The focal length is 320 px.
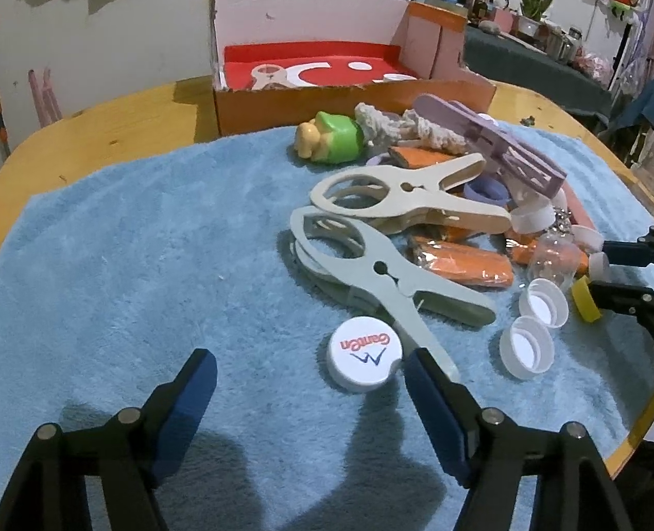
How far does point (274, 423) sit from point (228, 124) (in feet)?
0.688

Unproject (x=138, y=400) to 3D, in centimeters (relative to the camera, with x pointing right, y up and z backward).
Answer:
(-8.1, -5.8, -10.9)

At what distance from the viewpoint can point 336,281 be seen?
13.9cm

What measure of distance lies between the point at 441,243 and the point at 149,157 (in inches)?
8.47

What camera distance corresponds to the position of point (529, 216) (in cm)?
16.4

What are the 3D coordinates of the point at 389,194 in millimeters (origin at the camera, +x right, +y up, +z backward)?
(33, 37, -161)

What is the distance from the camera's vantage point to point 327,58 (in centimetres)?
37.1

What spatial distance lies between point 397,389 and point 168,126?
11.44 inches

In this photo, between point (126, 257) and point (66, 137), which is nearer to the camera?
point (126, 257)

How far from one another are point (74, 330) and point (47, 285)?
0.150ft

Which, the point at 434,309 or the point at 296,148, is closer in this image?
the point at 434,309

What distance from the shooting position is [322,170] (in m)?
0.209

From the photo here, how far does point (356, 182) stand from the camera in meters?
0.171

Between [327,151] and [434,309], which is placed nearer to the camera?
[434,309]

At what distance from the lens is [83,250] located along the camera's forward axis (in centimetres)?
15.4

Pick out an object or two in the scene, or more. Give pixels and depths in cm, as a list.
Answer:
- green toy [330, 137]: 19.2 cm
- cream clip [402, 201]: 15.8 cm
- blue towel [130, 248]: 15.7 cm
- round wooden table [104, 129]: 25.7 cm
- grey-green clip [377, 268]: 14.6 cm
- white logo cap [364, 359]: 12.1 cm

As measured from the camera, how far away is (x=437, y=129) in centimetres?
18.7

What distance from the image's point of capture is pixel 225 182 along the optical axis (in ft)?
0.639
